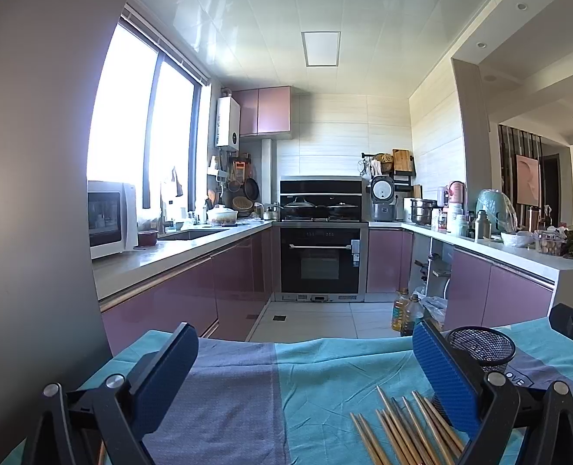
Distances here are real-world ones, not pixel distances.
(1) I'm wondering how far the point at (486, 295) is from the point at (274, 290).
Solution: 2.01 meters
(2) Which one is more distant from the lens: the point at (486, 295) or the point at (232, 407)?
Solution: The point at (486, 295)
(3) What's the depth of the point at (342, 87) in this frame?
Solution: 2.72 meters
(4) Estimate how far from the lens the point at (329, 104) is.
Solution: 2.96 meters
(5) I need to know: is the point at (227, 95) over 6 meters from the camera? (yes/no)
Solution: No
(6) Let me know whether the point at (256, 322) is farther from the camera than 4 meters. (yes/no)
Solution: No
(7) Give me the range from the camera to the point at (274, 290).
Solution: 2.65 meters
